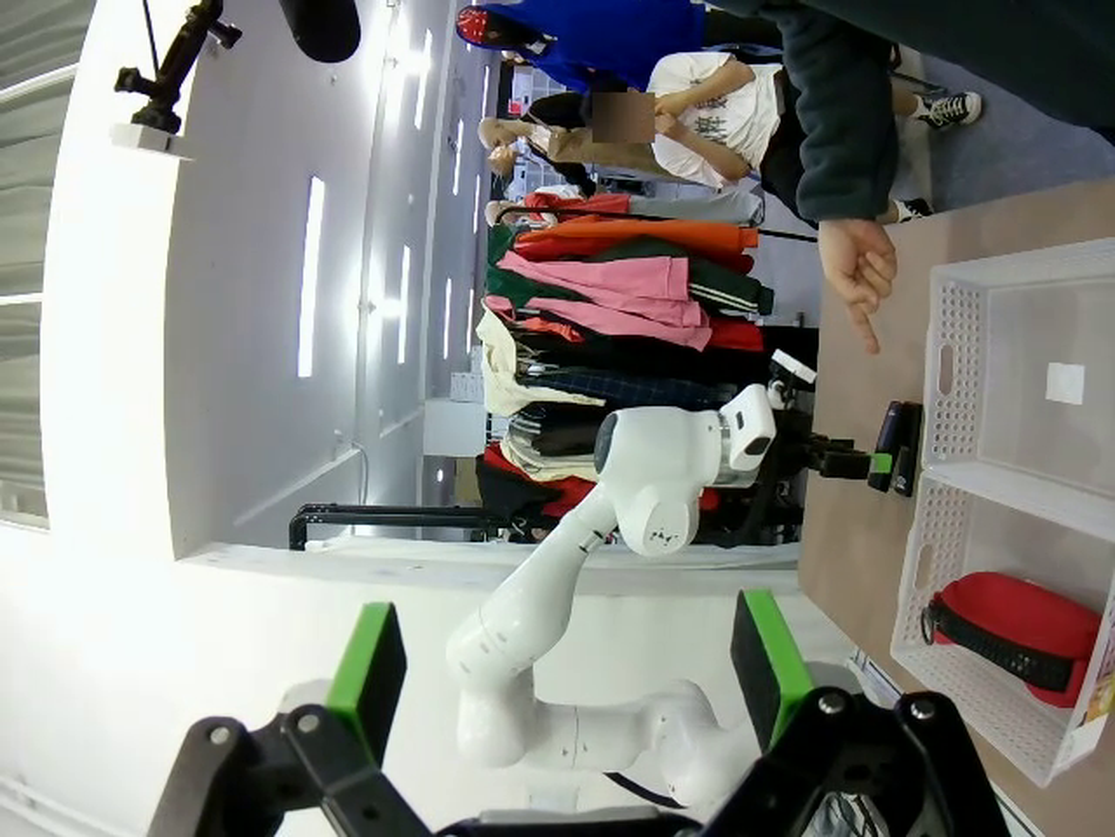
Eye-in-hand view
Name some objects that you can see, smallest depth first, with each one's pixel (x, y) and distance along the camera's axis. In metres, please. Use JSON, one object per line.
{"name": "red pouch", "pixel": [1032, 632], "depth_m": 0.395}
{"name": "white square paper", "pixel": [1065, 382], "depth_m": 0.444}
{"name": "white plastic basket", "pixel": [1018, 445], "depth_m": 0.512}
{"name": "black sneaker", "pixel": [964, 108], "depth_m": 1.468}
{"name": "black sneaker", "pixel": [915, 208], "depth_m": 1.790}
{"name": "pink jacket", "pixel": [654, 288], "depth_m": 1.799}
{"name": "pink jacket", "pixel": [605, 321], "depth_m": 1.823}
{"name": "orange jacket", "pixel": [716, 241], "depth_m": 1.863}
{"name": "clothing rack", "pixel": [554, 363], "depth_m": 1.930}
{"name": "white square paper", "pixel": [466, 387], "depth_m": 5.380}

